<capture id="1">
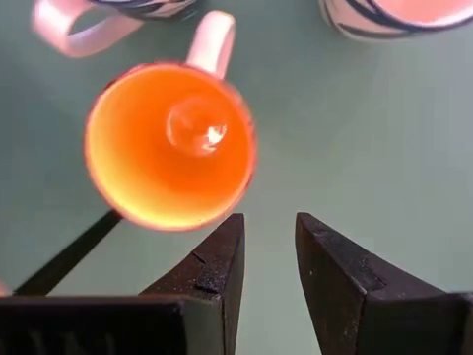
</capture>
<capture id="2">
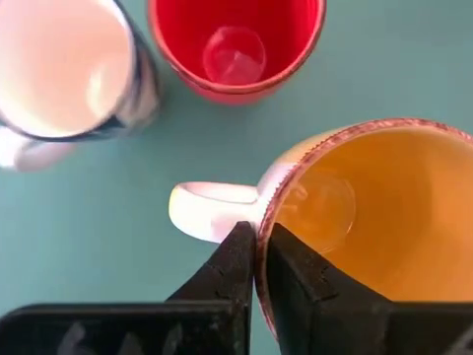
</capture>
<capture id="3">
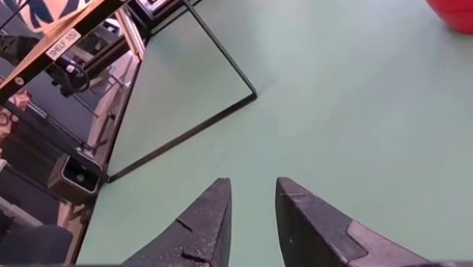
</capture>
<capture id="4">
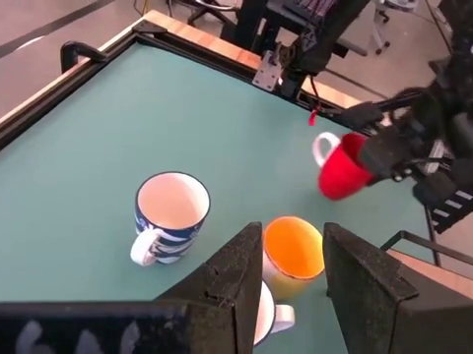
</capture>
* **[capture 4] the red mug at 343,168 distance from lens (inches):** 19.5
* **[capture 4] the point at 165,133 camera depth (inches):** 23.3
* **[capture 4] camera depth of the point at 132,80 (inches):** 26.2
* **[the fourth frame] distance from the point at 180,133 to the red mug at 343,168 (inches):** 11.9
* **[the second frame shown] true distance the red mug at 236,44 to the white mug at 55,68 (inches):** 5.7
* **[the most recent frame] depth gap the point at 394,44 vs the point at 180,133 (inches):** 135.0
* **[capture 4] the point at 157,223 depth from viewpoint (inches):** 13.9
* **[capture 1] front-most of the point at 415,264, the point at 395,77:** point at 395,77
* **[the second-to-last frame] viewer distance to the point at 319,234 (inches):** 2.8
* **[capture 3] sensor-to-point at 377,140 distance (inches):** 8.2
